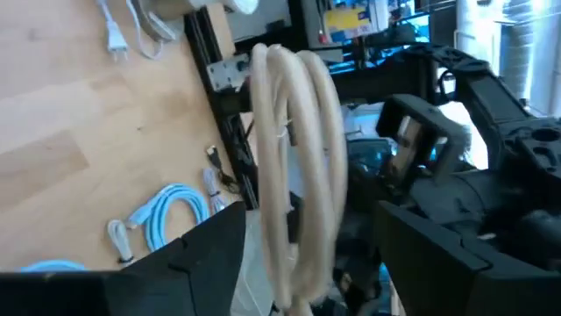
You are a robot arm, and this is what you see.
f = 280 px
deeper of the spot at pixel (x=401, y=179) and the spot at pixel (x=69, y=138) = The spot at pixel (x=69, y=138)
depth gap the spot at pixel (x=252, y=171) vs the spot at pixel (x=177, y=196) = 194 mm
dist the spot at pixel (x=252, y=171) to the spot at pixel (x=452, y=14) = 3671 mm
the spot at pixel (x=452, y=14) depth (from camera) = 3209 mm
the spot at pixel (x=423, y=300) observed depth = 76 mm
